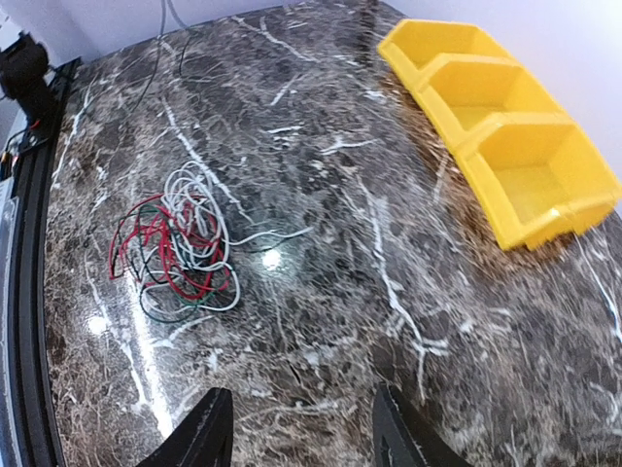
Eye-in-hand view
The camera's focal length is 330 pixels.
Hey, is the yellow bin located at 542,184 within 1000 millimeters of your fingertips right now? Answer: yes
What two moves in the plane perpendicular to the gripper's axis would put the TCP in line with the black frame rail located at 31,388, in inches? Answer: left 10.3 inches / down 5.6 inches
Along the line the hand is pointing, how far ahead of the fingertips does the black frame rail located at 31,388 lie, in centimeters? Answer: 7.4 centimeters
